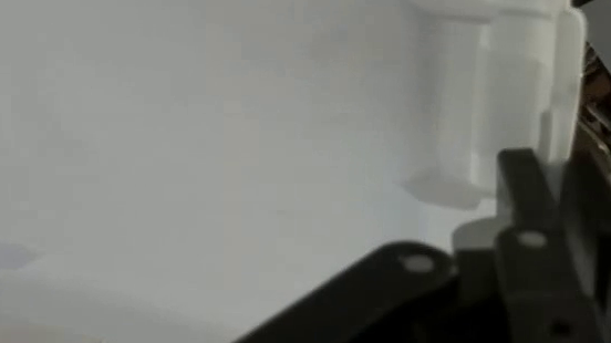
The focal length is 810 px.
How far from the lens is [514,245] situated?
125 mm

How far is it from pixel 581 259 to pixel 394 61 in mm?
72

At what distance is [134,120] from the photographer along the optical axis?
8.96 inches

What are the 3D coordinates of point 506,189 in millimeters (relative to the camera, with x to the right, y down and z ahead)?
(38, 4, 152)

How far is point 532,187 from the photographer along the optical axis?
0.15 metres

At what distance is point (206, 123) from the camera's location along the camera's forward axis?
219 millimetres

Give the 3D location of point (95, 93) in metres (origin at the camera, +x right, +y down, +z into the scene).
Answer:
(-0.056, -0.022, 0.229)

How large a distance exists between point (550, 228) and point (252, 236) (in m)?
0.11

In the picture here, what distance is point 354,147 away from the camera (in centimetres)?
20.4

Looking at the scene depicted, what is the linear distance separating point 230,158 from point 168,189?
23 millimetres

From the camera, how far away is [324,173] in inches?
8.27

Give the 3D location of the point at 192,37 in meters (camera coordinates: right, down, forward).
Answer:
(-0.029, -0.035, 0.211)

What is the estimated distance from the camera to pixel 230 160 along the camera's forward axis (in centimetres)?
22.0

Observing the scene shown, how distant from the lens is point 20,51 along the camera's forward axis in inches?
9.16

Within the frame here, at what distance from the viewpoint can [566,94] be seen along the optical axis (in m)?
0.17
